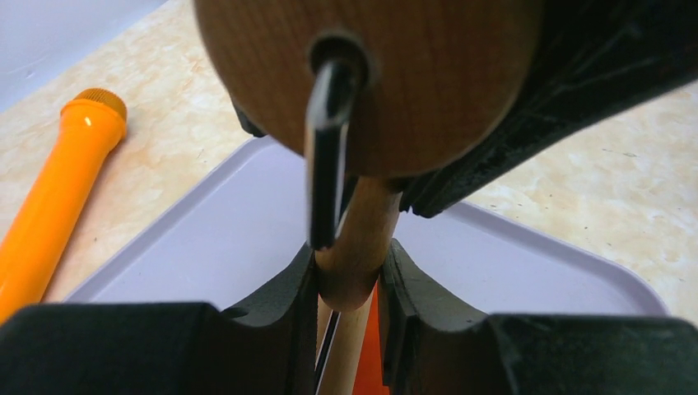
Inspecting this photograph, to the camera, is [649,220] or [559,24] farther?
[649,220]

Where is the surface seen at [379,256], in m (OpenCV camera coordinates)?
(0.007, 0.017, 0.106)

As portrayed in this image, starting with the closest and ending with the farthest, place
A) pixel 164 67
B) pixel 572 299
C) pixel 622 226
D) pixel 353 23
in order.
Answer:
pixel 353 23 → pixel 572 299 → pixel 622 226 → pixel 164 67

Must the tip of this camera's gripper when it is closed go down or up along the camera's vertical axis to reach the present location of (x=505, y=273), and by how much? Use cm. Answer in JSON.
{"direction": "down", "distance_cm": 2.8}

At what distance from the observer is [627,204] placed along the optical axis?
0.808ft

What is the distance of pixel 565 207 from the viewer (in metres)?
0.249

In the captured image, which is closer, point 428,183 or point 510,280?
point 428,183

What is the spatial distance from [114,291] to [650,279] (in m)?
0.340

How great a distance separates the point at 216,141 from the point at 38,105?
244 millimetres

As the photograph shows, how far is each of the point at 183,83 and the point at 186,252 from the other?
0.236 m

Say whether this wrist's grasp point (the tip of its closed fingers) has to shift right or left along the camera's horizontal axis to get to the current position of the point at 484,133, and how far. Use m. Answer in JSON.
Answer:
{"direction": "right", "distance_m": 0.020}

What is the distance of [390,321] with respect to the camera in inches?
3.97

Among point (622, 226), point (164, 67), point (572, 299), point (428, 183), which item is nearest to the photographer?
point (428, 183)

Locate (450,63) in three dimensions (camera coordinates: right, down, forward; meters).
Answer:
(0.012, -0.017, 0.046)

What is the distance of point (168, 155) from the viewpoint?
322mm

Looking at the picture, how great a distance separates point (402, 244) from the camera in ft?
0.784

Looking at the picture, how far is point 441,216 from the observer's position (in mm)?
249

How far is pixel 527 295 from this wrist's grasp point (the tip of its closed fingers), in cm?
12.5

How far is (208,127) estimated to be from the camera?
1.125ft

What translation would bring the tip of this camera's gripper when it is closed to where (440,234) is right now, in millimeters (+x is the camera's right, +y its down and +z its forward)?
(58, 5, 92)

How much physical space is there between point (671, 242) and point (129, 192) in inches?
15.73

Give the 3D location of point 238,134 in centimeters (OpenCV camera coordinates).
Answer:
(-10.9, -5.9, 33.3)

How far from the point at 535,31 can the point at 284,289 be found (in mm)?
76

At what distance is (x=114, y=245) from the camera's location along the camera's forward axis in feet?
0.865

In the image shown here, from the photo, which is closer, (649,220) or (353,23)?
(353,23)

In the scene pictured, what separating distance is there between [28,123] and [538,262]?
504 mm

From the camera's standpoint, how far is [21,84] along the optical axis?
0.429 metres
